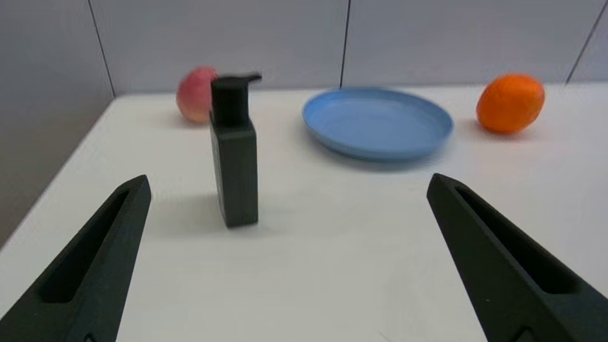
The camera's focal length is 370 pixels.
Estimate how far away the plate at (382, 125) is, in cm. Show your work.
True size ≈ 19.4 cm
Edge pixels: (303, 115), (450, 134)
Apparent size = sqrt((450 - 303)^2 + (134 - 115)^2) = 148 px
Depth = focal length * true size / apparent size = 370 * 19.4 / 148 = 48.5 cm
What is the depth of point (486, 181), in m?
0.420
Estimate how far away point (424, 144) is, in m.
0.476
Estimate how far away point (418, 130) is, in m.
0.508
